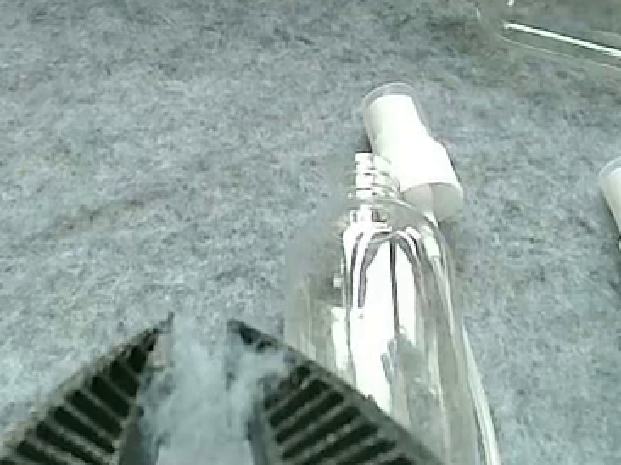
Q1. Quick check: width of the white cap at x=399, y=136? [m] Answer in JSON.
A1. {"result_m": 0.017}

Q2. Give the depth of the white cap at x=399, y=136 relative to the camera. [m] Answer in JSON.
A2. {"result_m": 0.250}

